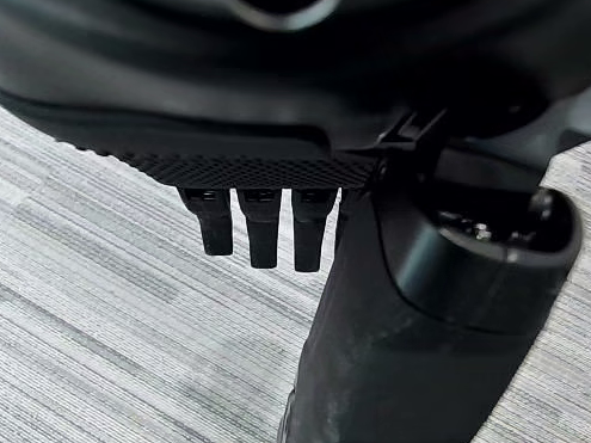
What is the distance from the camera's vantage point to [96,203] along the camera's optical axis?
24.24 inches

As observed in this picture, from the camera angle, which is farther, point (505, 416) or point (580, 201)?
point (580, 201)

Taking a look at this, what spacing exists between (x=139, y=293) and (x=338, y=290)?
56.2cm

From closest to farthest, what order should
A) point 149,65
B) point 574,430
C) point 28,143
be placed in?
point 149,65 < point 574,430 < point 28,143

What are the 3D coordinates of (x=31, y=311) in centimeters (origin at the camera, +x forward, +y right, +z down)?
(53.6, -39.9, 13.6)

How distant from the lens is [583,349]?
0.561m

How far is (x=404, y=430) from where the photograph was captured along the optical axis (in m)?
0.059

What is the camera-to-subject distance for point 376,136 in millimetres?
62

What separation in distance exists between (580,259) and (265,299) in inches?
21.86

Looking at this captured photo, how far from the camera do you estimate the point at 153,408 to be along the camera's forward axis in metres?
0.489

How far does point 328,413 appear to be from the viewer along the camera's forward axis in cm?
6.2

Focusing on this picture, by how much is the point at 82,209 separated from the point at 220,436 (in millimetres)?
426

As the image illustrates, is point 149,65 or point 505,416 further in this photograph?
point 505,416

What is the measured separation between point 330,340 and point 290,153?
0.035m

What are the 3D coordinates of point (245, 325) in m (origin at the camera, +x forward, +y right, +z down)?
(0.545, -0.077, 0.160)

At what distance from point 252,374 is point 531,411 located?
42.2 cm

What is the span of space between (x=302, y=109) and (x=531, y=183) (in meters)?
0.042

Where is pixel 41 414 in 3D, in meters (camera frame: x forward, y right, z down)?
(0.479, -0.353, 0.268)

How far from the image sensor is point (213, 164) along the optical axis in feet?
0.267

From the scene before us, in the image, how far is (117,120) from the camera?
2.46 inches

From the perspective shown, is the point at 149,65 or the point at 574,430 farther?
the point at 574,430

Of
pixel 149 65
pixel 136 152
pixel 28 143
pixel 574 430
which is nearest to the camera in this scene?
pixel 149 65

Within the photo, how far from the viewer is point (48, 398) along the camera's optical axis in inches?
19.21
